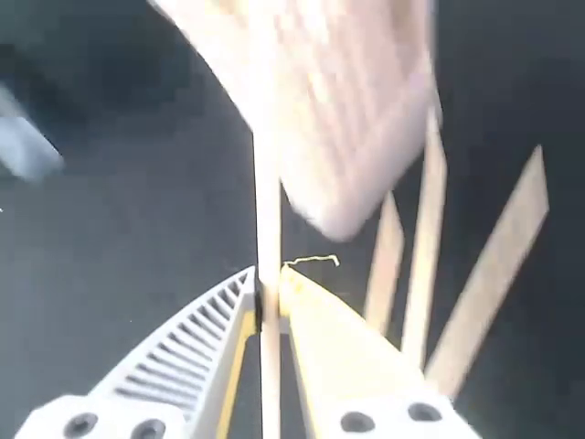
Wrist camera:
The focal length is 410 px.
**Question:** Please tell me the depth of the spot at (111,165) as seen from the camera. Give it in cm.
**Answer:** 45.3cm

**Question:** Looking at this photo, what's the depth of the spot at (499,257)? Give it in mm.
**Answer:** 283mm

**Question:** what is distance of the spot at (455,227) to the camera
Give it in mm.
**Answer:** 301mm

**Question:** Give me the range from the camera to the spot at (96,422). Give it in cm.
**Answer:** 7.1cm

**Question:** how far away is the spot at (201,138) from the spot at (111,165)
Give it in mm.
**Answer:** 109mm

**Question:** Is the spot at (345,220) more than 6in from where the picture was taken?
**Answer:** yes

